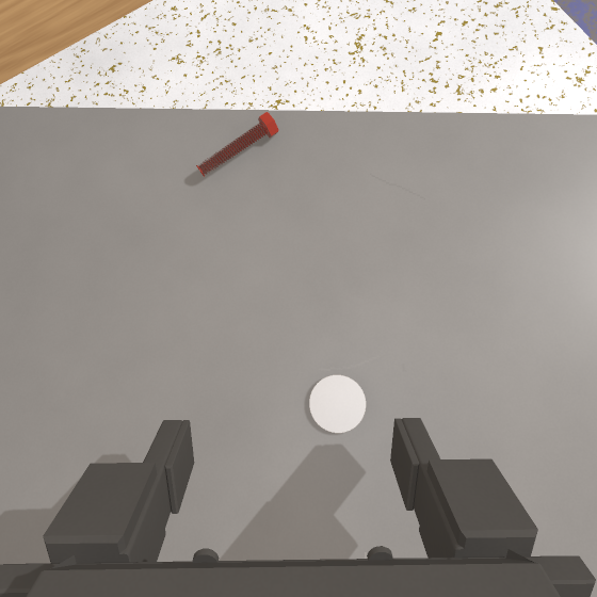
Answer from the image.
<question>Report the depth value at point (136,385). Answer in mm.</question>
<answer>I'd say 163 mm.</answer>
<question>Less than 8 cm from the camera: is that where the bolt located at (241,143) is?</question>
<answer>no</answer>
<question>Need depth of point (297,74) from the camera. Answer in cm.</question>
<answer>Close to 18.8 cm.</answer>
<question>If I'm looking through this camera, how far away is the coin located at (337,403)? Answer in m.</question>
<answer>Roughly 0.151 m from the viewpoint.</answer>
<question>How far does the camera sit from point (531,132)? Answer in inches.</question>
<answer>Close to 6.7 in.</answer>
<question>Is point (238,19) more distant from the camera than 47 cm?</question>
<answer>no</answer>
